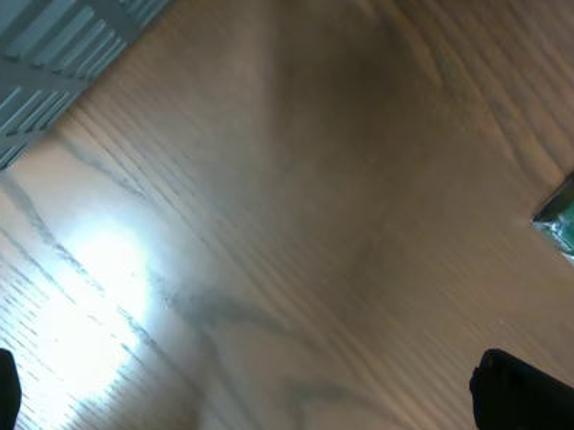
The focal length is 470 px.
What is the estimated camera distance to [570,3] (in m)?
0.32

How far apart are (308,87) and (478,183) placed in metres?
0.13

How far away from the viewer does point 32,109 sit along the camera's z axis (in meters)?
0.21

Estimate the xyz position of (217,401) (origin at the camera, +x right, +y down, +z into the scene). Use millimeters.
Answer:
(-50, 131, 328)

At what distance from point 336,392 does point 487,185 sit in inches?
6.96

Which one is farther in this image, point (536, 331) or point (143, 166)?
point (536, 331)

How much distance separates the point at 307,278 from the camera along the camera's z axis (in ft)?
1.06

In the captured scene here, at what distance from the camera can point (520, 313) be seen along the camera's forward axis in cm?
34.8

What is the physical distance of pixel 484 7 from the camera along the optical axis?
1.014ft

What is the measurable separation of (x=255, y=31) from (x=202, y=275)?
0.526ft

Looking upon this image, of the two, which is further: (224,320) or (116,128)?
(224,320)

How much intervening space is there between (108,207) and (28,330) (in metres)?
0.10

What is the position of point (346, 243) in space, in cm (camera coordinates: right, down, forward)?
(3.9, 1.9, 32.2)

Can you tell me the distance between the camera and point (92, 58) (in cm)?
21.2

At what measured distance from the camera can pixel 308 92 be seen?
0.30 meters

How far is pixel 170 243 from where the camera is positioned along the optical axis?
12.03 inches

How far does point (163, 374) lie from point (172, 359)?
1.2cm

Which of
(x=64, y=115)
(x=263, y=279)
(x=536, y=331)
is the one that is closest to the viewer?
(x=64, y=115)

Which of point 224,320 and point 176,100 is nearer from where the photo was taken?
point 176,100

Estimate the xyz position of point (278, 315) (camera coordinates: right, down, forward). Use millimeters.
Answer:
(-7, 69, 324)

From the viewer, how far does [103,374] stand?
0.31 m

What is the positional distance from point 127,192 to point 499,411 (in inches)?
10.04

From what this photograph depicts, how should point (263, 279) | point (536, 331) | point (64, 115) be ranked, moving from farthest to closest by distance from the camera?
point (536, 331) > point (263, 279) > point (64, 115)
